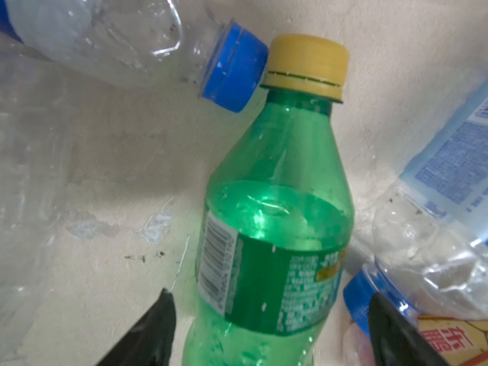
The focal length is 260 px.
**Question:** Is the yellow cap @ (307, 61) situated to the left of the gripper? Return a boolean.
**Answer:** False

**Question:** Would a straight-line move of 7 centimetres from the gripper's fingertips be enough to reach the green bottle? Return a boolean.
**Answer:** True

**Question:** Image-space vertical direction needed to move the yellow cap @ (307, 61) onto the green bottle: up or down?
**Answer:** Down.

